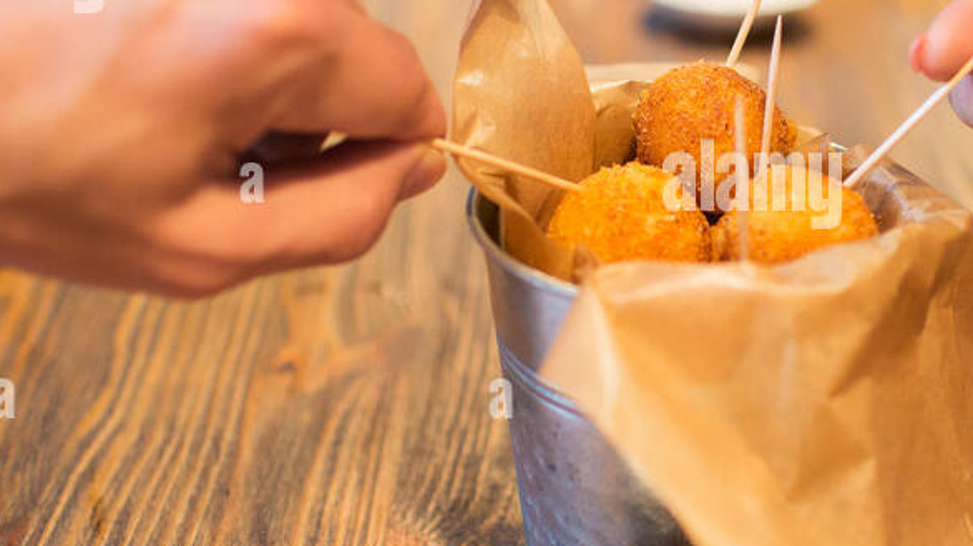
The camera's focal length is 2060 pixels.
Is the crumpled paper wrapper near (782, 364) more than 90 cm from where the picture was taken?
no
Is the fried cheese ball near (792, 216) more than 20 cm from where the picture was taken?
yes
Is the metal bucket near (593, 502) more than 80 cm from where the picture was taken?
no
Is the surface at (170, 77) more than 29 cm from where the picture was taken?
yes
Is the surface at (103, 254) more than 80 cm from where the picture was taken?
no
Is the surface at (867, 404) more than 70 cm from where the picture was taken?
no
